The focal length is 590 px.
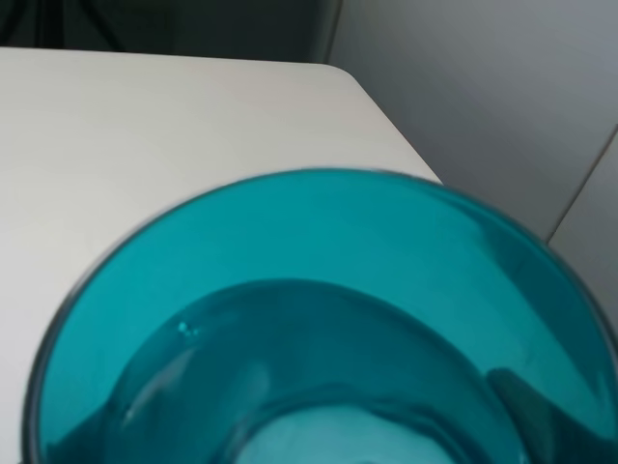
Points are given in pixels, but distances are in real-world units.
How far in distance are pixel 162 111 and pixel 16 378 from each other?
242 millimetres

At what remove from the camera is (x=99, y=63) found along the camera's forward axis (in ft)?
1.592

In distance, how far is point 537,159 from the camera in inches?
19.49

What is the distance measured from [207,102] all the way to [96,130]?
9.4cm

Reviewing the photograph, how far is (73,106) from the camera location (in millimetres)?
434

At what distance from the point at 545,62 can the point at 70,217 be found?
1.216 ft

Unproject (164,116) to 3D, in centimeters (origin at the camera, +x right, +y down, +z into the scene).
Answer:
(-11.1, -8.9, 44.8)

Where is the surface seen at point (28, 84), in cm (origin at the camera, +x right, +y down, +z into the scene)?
(-21.1, -11.1, 44.4)

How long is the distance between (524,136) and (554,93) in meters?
0.044

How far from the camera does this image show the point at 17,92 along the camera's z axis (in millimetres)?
434

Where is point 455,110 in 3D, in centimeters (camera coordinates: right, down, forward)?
(13.6, -11.6, 55.8)

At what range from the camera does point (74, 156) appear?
0.392 metres

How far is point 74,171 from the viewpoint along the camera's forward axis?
381 mm

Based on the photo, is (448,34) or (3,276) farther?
(448,34)

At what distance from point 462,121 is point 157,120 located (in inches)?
11.04

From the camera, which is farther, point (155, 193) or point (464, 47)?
point (464, 47)

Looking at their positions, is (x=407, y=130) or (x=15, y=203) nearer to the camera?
(x=15, y=203)

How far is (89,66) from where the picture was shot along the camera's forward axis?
478mm

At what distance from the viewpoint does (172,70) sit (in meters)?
0.500

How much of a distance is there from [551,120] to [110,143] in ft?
1.114

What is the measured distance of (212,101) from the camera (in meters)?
0.477
